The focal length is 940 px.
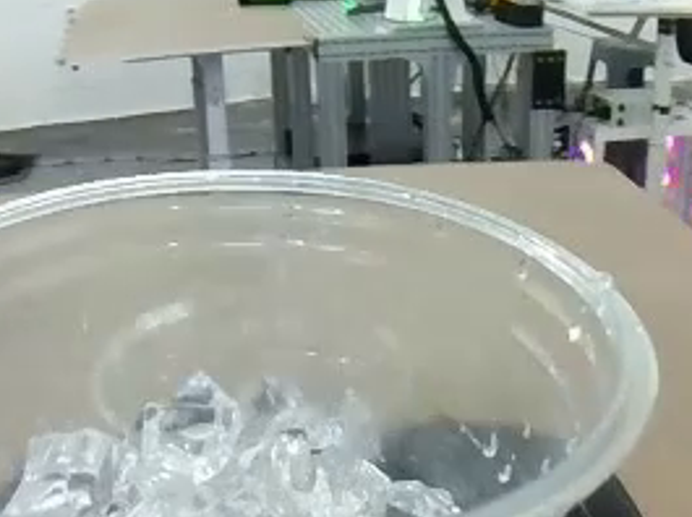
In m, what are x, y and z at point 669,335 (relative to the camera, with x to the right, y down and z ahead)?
(0.186, 0.040, 0.520)

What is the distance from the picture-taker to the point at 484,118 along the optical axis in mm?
2592

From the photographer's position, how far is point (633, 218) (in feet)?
2.270

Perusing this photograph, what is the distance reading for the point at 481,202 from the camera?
0.715 m

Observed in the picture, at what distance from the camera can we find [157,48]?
2.177 meters

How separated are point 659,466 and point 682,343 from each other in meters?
0.128

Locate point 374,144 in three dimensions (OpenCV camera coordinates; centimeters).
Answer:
(9.4, -36.0, 296.5)

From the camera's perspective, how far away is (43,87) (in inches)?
153.82

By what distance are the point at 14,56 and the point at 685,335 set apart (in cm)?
379.6

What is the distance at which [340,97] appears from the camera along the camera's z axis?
7.702 ft

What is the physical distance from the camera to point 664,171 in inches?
104.56

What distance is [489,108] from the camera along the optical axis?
2522 millimetres

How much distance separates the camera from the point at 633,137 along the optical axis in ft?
8.390

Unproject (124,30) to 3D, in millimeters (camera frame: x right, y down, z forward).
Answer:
(-577, -621, 2427)
